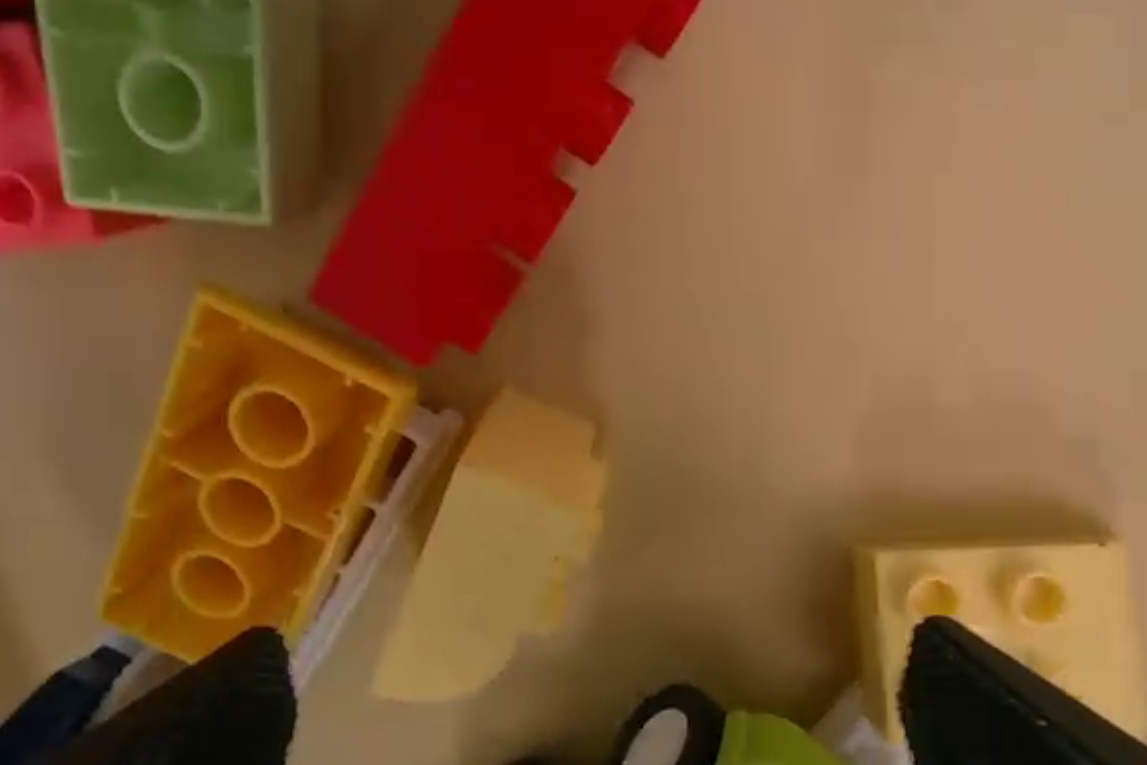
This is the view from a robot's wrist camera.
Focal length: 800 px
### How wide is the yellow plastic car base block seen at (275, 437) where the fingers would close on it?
34 millimetres

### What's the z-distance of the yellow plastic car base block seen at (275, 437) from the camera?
122 millimetres

